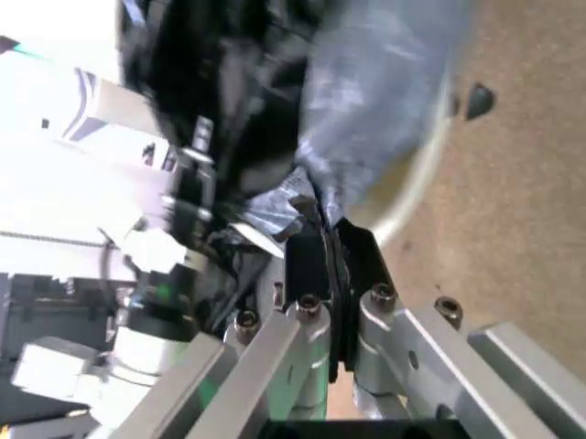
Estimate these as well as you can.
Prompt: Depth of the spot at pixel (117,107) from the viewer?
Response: 37.3 inches

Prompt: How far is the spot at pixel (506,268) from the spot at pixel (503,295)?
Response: 1.2 inches

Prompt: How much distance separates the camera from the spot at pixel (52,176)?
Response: 39.5 inches

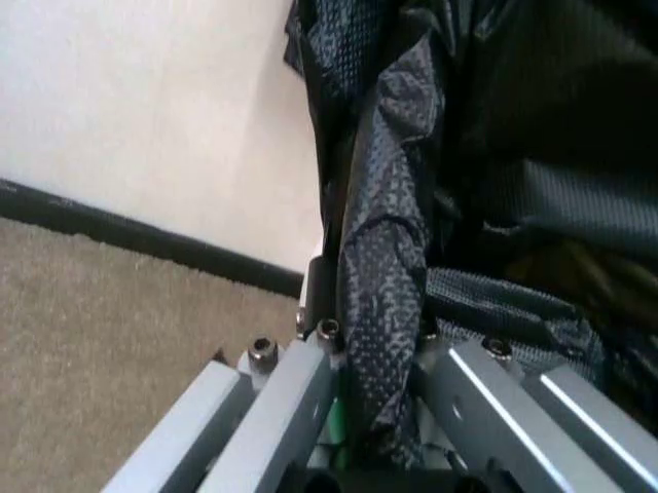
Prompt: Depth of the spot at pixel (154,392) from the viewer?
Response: 17.8 inches

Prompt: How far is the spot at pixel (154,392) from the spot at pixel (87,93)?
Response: 11.5 inches

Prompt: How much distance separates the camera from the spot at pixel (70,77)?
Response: 14.2 inches

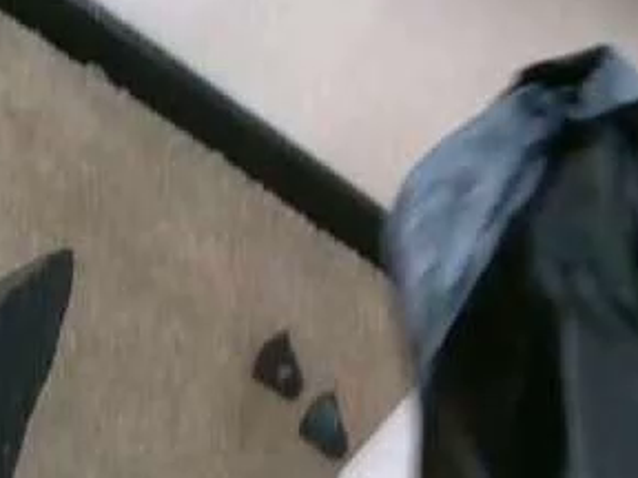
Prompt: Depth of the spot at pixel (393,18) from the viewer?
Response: 22.5 inches

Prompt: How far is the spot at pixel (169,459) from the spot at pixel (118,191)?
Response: 7.0 inches

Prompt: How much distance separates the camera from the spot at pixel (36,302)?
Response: 4.4 inches

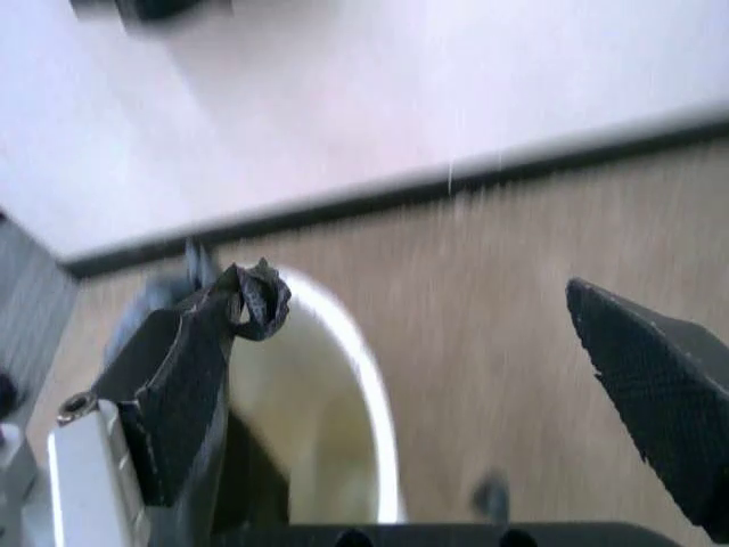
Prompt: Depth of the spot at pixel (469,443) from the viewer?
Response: 18.3 inches

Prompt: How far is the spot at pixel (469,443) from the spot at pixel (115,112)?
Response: 23.4 inches

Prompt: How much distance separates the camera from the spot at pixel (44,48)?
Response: 18.0 inches

